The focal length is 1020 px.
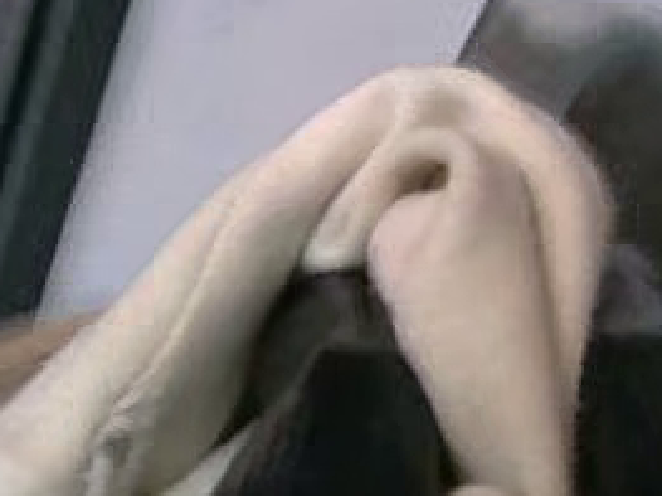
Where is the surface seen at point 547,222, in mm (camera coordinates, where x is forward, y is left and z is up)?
(76, -16, 2)

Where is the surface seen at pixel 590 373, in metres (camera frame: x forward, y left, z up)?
(0.068, -0.017, -0.008)

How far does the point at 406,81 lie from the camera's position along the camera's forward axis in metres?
0.09

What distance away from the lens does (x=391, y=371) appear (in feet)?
0.22

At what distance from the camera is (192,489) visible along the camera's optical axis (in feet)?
0.27

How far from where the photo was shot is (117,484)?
83 mm

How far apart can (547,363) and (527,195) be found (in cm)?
1.5

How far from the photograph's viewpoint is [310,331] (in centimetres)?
8.3

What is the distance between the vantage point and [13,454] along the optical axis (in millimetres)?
88

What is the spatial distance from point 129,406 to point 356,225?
0.02 m

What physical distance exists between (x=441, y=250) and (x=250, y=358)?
0.02 m

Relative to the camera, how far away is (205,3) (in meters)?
0.67

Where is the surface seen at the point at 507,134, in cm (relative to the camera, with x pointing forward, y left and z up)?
(8.1, -1.4, 0.9)

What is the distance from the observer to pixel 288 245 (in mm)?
87

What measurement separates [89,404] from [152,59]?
64.3 cm

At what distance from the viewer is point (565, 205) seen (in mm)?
77
